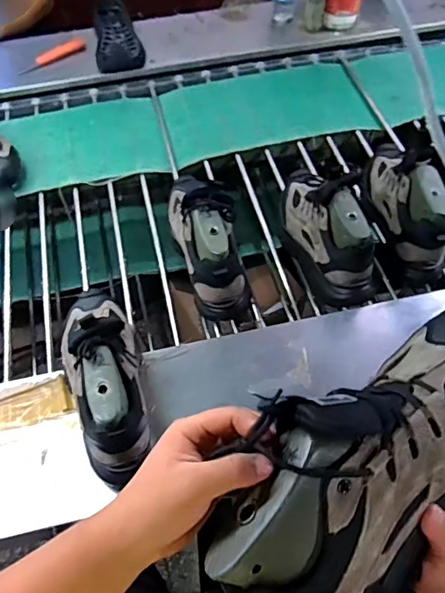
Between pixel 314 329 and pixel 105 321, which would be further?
pixel 314 329

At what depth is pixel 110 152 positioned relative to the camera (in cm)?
115.0

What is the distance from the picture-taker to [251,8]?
4.658ft

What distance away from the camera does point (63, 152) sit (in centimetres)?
112.8

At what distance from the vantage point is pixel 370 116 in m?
1.225

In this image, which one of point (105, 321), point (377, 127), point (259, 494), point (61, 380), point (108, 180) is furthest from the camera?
point (377, 127)

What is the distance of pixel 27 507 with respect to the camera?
611 millimetres

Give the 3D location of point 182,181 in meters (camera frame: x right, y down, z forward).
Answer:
(-0.075, -0.202, 0.959)

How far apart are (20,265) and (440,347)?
1.180 meters

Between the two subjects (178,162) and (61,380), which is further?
(178,162)

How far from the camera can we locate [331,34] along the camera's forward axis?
1374mm

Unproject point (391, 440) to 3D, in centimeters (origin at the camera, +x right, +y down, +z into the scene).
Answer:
(10.9, 9.4, 30.5)

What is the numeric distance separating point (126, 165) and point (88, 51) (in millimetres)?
368

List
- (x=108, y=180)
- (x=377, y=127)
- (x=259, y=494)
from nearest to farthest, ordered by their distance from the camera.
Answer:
(x=259, y=494)
(x=108, y=180)
(x=377, y=127)

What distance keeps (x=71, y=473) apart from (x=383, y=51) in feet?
4.145

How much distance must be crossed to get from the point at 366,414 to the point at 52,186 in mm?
911

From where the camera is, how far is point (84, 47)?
1.335 m

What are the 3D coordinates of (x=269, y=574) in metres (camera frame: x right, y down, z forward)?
(0.030, 0.178, 0.286)

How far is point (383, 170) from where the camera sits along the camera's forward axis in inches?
36.97

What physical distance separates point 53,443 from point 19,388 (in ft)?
0.374

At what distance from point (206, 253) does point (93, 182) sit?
41.8 centimetres

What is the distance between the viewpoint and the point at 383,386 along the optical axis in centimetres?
35.8

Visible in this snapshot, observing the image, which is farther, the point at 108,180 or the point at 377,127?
the point at 377,127
